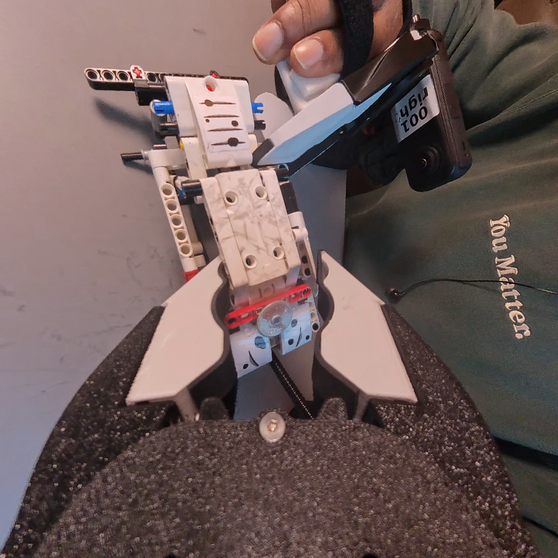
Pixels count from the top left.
Operator: Who's closer to the camera, the lego model @ (241, 211) or the point at (220, 363)?
Robot: The point at (220, 363) is closer.
Operator: How far off is the point at (220, 363) from the lego model @ (241, 211)?
Robot: approx 3.0in
Operator: Is distance camera to the point at (532, 375) smaller than 20in? Answer yes or no.
Robot: Yes.
Operator: How far away does the point at (531, 103) sit from the point where this was shot?
Robot: Maybe 10.0in.
Operator: Relative to the camera, is the point at (28, 194) farther off than the point at (447, 103)? Answer yes or no.
Robot: No.
Operator: How far into the scene is the point at (285, 208), counting from the camera?
Robot: Roughly 5.1in.
